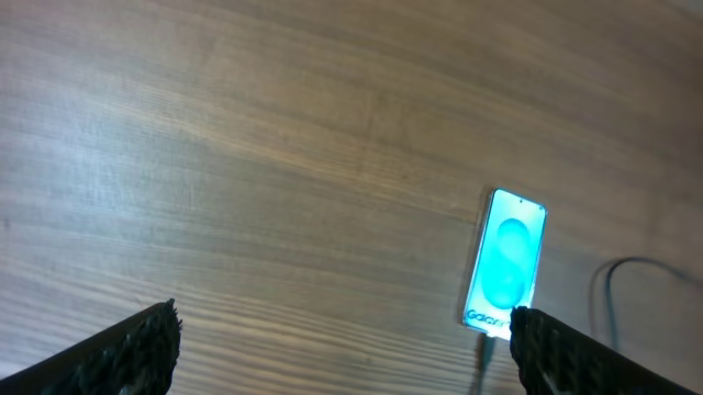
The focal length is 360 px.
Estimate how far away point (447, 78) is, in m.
0.390
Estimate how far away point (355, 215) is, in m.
0.340
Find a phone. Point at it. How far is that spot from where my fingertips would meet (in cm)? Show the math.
Where the fingertips would meet: at (348, 324), depth ≈ 9.5 cm
Phone: at (501, 290), depth ≈ 36.0 cm
Forward = object depth - fingertip depth = 36.0 - 9.5 = 26.5 cm
Right of the fingertips ≈ 15.3 cm
Down from the fingertips ≈ 5.9 cm
Distance = sqrt(forward^2 + right^2 + down^2) = sqrt(26.5^2 + 15.3^2 + 5.9^2) = 31.2 cm
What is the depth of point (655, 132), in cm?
46.1
